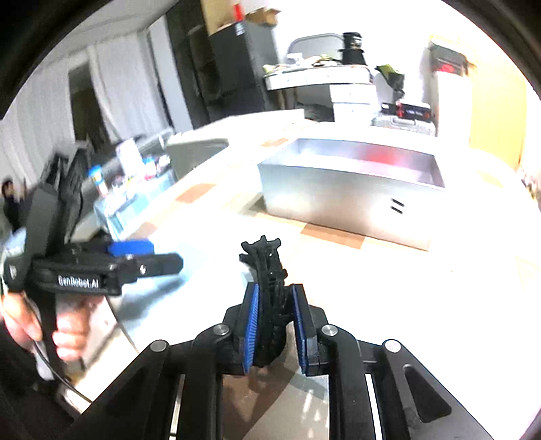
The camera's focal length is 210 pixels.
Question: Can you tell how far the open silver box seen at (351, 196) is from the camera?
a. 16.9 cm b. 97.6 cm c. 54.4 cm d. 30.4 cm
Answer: a

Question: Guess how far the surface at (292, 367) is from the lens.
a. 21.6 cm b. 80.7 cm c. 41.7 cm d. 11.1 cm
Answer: d

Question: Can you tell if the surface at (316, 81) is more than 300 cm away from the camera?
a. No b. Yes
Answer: a

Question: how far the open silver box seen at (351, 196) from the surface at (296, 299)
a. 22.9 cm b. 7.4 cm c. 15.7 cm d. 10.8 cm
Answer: d

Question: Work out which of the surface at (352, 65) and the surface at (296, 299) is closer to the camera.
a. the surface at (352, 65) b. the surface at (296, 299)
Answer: b

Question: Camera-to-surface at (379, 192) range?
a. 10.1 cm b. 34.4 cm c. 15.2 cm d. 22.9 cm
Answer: c

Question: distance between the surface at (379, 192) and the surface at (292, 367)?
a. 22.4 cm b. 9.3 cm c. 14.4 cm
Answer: c

